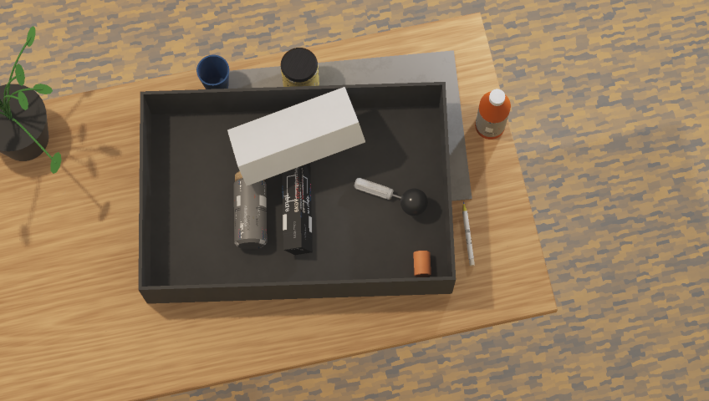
What depth would a depth sensor at the camera report for the pen seen at (468, 236) in metres? Round it.

Roughly 2.9 m

Tell me how far it is between the cylinder seen at (422, 264) and the pen seen at (468, 236). Report lengths in metres. Round it.

Roughly 0.1 m

In three-dimensional space, how far apart are the spot at pixel (341, 276) and the box seen at (295, 136) in metres? Round it.

Roughly 0.3 m

Give me the range from the camera to the box seen at (295, 136). Report lengths in metres. Round it.

Roughly 2.8 m

Is the separation between the ball seen at (414, 201) and the camera under 6.8 m? Yes or no?

Yes

